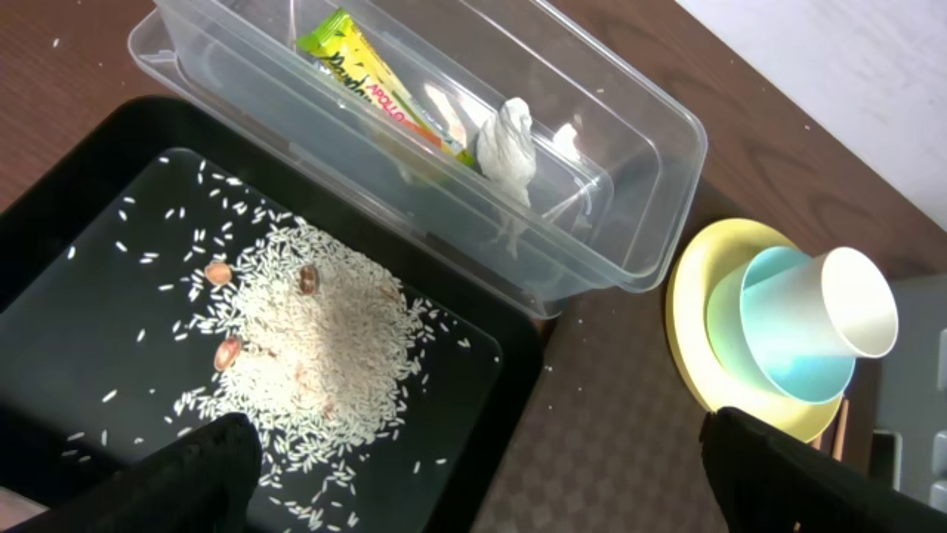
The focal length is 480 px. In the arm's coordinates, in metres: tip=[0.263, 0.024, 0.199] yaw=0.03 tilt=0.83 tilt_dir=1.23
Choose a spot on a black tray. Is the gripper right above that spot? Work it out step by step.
Black tray: at (80, 302)
Where the gripper would land: (345, 422)
Gap right in the picture ≈ -0.141 m
Gap up in the picture ≈ 0.058 m
Picture right, in the arm's axes = (cos(yaw), sin(yaw)) = (cos(0.03), sin(0.03)) = (1.000, 0.030)
Picture up, in the arm's axes = (-sin(yaw), cos(yaw)) = (-0.030, 1.000)
Move = gap right · picture right + gap up · picture up = -0.141 · (1.000, 0.030) + 0.058 · (-0.030, 1.000) = (-0.143, 0.054) m
New position = tip + move = (0.263, 0.024) + (-0.143, 0.054) = (0.120, 0.078) m
Length of the move = √((-0.143)² + 0.054²) = 0.153 m
Lined up (within 0.02 m)? 0.153 ≥ 0.02, so no
